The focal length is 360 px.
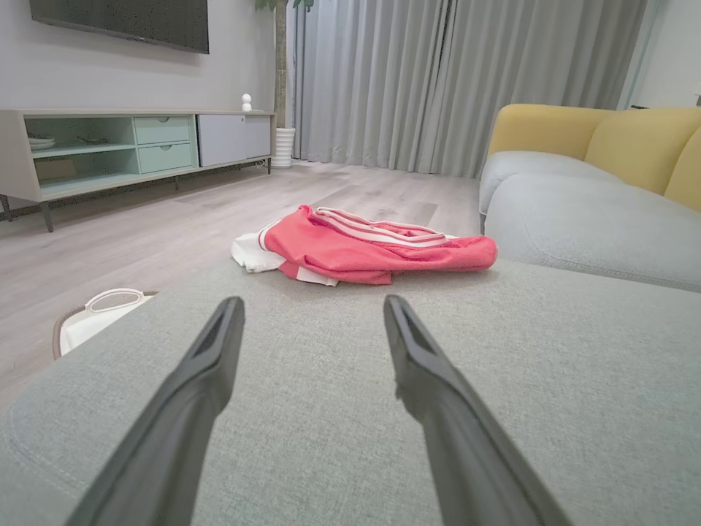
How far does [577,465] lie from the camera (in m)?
0.211

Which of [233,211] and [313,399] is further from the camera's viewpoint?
[233,211]

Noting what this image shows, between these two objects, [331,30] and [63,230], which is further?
[331,30]

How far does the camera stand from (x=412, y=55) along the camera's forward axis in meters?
3.441

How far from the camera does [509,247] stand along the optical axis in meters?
0.857

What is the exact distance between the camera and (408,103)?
3578 mm

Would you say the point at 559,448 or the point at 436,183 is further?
the point at 436,183

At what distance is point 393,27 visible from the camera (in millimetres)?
3404

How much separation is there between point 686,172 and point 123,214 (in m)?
2.399

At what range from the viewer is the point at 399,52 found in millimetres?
3459

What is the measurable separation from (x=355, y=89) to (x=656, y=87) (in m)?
2.352

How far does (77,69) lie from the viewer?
1697 millimetres

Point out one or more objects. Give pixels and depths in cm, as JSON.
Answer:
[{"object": "garment", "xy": [366, 249], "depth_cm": 38.9}, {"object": "TV cabinet", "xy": [123, 150], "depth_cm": 178.1}]

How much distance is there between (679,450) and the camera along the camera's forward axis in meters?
0.223

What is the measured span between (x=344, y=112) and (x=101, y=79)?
2.384m

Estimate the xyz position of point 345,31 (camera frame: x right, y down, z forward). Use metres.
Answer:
(-0.057, -2.244, 3.522)

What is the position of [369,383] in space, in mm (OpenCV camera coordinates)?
(13, 87, 256)

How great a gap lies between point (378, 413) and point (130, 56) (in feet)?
8.270
